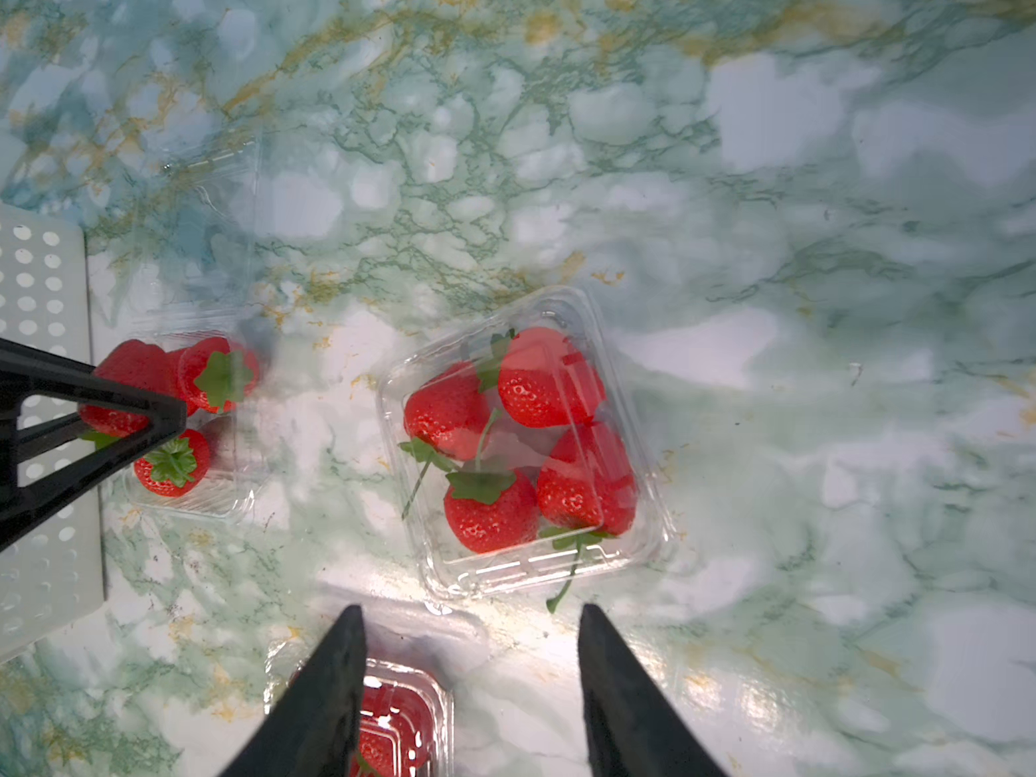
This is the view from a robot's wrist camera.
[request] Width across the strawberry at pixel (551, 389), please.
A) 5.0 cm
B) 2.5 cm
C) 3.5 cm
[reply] C
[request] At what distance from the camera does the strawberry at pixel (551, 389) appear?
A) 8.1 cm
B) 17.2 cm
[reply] B
